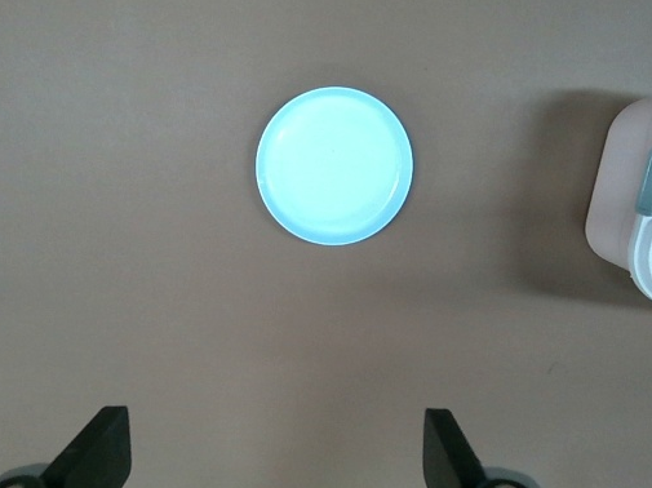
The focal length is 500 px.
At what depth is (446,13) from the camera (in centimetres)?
58.5

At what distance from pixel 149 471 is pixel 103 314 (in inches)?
9.29

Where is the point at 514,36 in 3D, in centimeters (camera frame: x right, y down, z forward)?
(22.0, -24.3, 59.2)

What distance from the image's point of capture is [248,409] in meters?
0.672

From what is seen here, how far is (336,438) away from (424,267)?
26.4 centimetres

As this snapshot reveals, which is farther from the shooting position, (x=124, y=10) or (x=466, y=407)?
(x=466, y=407)

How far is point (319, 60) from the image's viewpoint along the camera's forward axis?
1.934 feet

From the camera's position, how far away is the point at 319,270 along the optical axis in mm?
638

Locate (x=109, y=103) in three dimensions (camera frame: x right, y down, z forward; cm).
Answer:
(-26.0, -16.8, 59.0)

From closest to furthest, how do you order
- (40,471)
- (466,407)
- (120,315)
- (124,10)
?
(40,471)
(124,10)
(120,315)
(466,407)

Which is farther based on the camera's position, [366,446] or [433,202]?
[366,446]

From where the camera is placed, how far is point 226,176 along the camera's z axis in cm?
61.1

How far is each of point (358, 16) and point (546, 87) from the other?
0.787 ft

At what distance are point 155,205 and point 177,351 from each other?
0.194 meters

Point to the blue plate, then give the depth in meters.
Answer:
(336,164), 0.608 meters

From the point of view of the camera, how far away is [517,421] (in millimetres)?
689

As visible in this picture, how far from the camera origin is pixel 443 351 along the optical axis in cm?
66.6

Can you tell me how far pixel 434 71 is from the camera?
597mm
